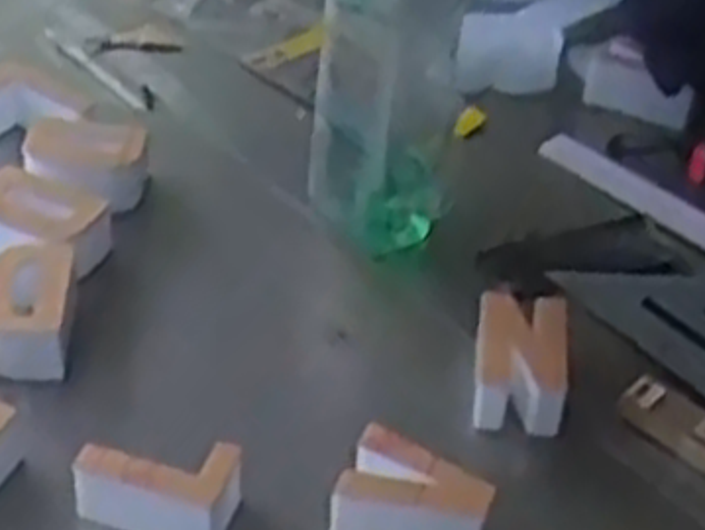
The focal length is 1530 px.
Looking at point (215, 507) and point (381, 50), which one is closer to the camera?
point (215, 507)

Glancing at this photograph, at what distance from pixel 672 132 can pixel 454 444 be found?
0.407 metres

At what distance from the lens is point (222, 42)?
4.445ft

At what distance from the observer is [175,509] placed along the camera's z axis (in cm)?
85.2

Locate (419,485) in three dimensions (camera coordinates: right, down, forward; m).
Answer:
(0.038, 0.126, 0.876)

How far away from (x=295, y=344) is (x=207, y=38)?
1.378 feet

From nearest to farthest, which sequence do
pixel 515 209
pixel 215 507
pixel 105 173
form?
1. pixel 215 507
2. pixel 105 173
3. pixel 515 209

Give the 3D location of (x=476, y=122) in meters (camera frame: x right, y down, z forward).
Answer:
(0.103, -0.118, 1.271)

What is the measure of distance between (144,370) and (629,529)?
345 millimetres

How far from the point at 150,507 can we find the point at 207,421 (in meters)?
0.150

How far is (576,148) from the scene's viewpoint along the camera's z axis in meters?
1.236

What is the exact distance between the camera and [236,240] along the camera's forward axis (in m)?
1.115

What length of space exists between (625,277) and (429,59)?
0.208 metres

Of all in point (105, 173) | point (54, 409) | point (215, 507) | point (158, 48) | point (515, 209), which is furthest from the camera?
point (158, 48)

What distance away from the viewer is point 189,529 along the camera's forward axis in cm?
85.4

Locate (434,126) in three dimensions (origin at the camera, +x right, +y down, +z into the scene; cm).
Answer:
(5.9, -9.9, 109.6)

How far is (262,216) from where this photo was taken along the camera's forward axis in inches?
44.75

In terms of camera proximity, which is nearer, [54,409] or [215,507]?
[215,507]

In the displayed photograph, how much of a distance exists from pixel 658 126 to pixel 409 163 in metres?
0.257

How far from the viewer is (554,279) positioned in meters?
1.090

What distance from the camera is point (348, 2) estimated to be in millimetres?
1040

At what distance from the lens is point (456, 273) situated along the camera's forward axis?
1115 mm

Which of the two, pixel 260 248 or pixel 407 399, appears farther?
pixel 260 248
